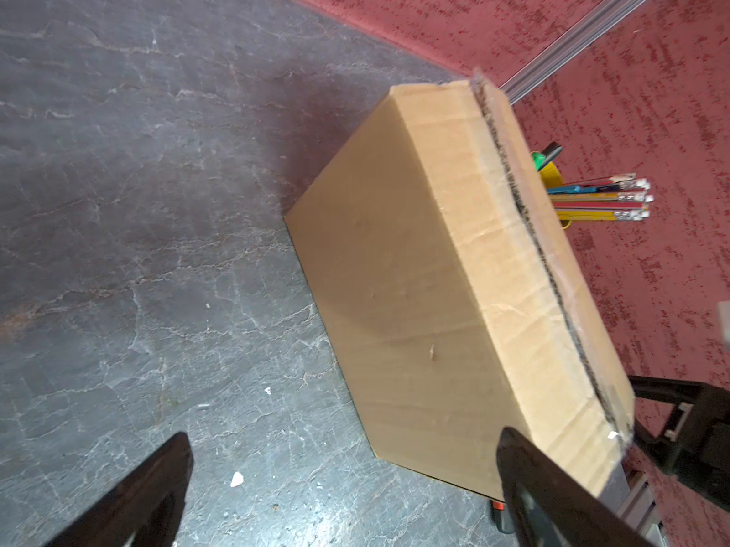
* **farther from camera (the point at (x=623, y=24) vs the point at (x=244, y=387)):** point at (x=623, y=24)
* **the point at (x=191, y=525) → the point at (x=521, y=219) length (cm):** 28.1
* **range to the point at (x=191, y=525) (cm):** 19.6
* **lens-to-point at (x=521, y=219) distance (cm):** 19.6
